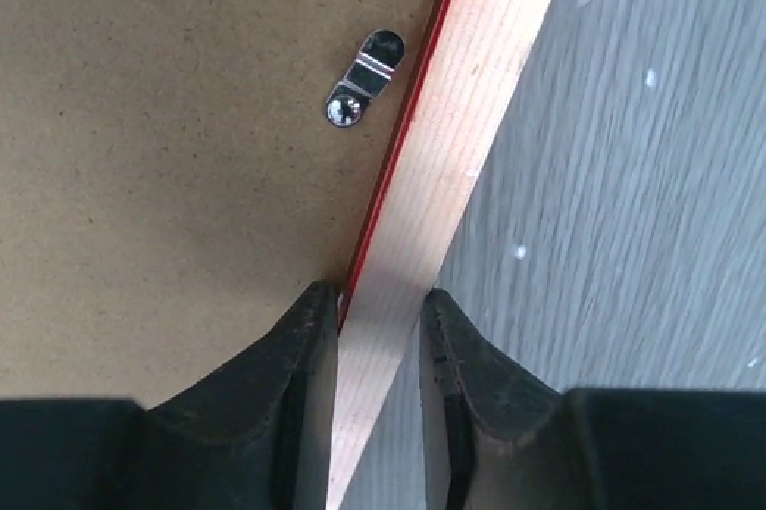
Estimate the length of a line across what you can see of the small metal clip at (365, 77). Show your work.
Real size ≈ 2.2 cm
Opposite edges: (335, 124), (395, 33)
Apparent size = sqrt((395 - 335)^2 + (124 - 33)^2) = 109 px
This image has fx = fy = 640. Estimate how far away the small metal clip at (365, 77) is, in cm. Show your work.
Depth = focal length * real size / apparent size = 640 * 2.2 / 109 = 12.9 cm
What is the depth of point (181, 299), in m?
0.161
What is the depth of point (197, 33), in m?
0.125
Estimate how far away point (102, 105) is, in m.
0.132
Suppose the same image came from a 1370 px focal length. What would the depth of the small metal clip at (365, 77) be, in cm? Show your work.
Depth = focal length * real size / apparent size = 1370 * 2.2 / 109 = 27.7 cm
